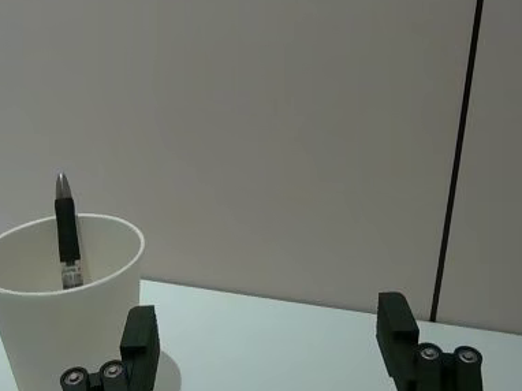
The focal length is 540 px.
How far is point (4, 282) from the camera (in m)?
0.304
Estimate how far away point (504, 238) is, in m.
0.394
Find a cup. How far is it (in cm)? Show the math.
Position in the image: (56, 330)
Edge pixels: (5, 349), (139, 300)
Span in the image = sqrt((139 - 5)**2 + (349 - 300)**2) = 143 px
True span ~ 7.3 cm
Distance = focal length * true span / span in the image = 540 * 7.3 / 143 = 27.6 cm
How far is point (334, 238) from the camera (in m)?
0.429
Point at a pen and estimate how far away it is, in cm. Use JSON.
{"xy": [64, 207], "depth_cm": 33.1}
